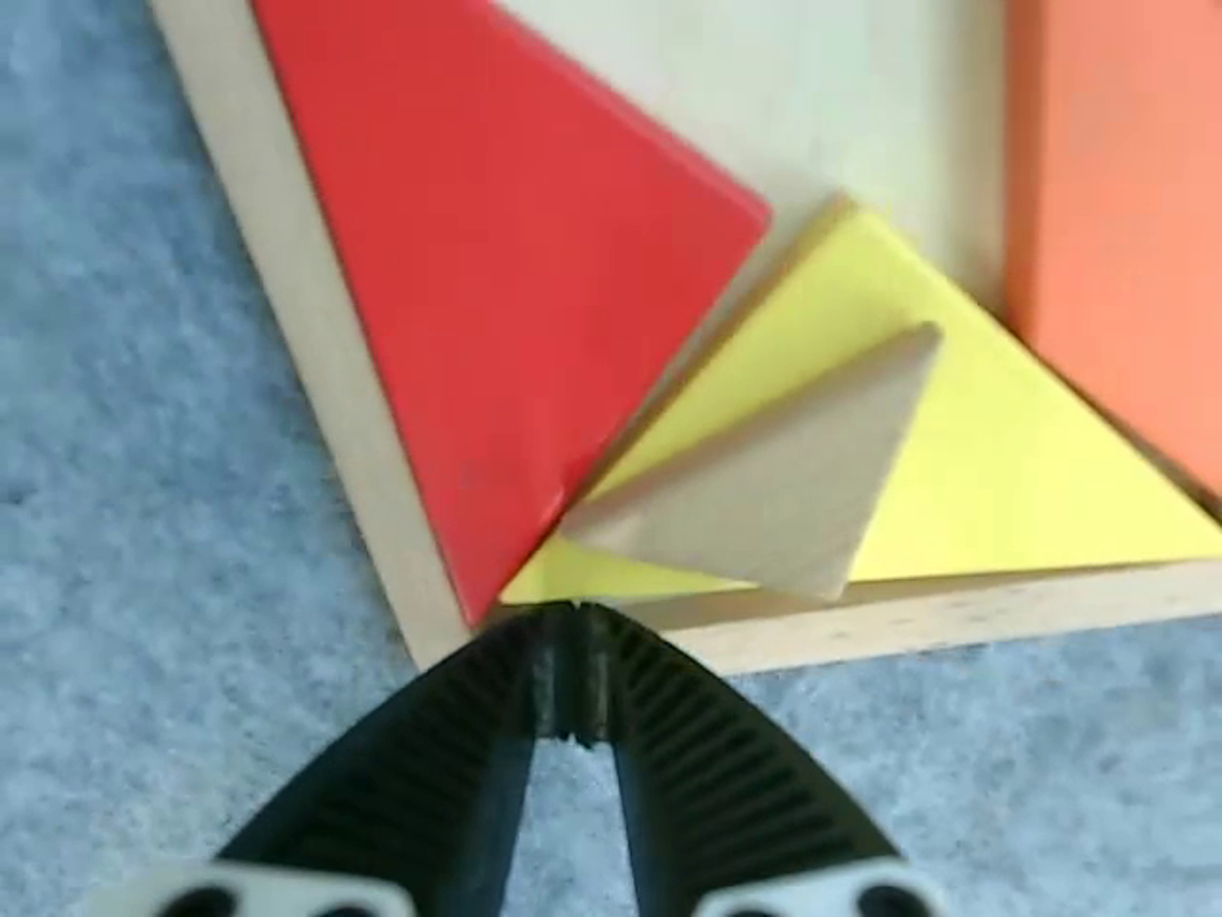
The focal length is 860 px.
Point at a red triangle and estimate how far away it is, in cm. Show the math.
Position in the image: (537, 243)
Endpoints: (362, 311), (734, 184)
Span in the image = √((734 − 362)² + (311 − 184)²) = 393 px
Physical span ≈ 4.5 cm
Depth = focal length × physical span ÷ span in the image = 860 × 4.5 ÷ 393 = 9.8 cm
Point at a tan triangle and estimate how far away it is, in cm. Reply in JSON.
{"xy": [766, 505], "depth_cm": 10.6}
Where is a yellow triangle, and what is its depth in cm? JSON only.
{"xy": [1012, 478], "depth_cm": 10.6}
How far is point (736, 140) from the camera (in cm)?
9.6
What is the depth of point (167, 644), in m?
0.133
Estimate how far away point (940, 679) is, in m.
0.132
